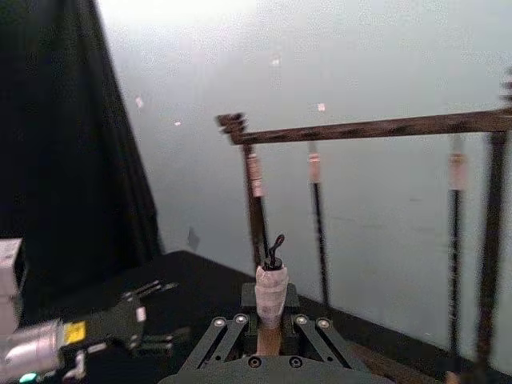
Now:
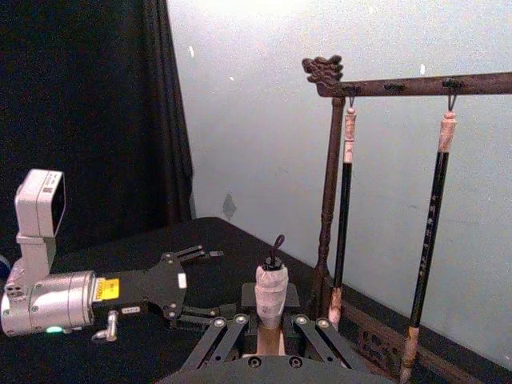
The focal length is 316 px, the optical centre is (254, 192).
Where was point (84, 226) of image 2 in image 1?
[54, 278]
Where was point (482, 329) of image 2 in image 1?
[406, 313]
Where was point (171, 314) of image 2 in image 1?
[132, 344]
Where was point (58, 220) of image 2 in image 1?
[20, 279]
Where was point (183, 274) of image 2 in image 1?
[142, 308]
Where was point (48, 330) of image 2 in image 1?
[22, 378]
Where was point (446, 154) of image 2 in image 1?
[317, 184]
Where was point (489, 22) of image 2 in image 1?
[357, 71]
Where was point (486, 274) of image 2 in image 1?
[398, 267]
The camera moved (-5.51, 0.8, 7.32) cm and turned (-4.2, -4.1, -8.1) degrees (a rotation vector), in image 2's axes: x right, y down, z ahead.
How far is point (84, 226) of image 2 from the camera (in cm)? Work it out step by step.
In image 1: (54, 278)
Lens distortion: small
Corrected for the turn = (54, 278) rotated by (4.2, 4.1, 8.1) degrees = (79, 225)
Shift in x = 79 - 84 = -5 px, too small to triangulate
Estimated depth ≈ 87.3 cm
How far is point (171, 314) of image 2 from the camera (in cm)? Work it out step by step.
In image 1: (132, 344)
Lens distortion: small
Corrected for the turn = (132, 344) rotated by (4.2, 4.1, 8.1) degrees = (143, 297)
Shift in x = 143 - 171 = -28 px
Pixels from centre = 143 - 254 = -111 px
Depth = (focal length × move right - pixels from centre × move ahead) / shift = (316 × (-5.51) - (-111) × 7.32) / (-28) = (-1741.16 - (-812.52)) / (-28) = -928.64 / (-28) = 33.2 cm
